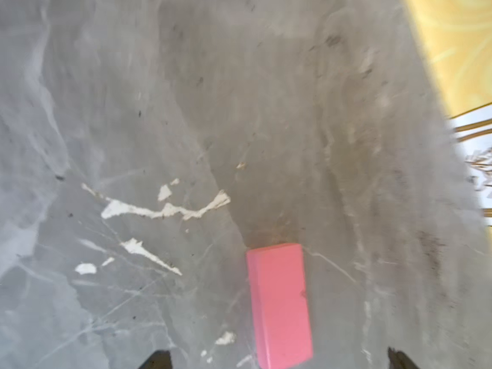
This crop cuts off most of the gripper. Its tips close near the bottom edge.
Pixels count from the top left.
Does the TCP fall short of the small flat pink wooden block at pixel [278, 307] after 70 mm along its heading?
(a) No
(b) Yes
(a)
Gripper aimed at the small flat pink wooden block at pixel [278, 307], within 11 mm?
(a) No
(b) Yes
(a)
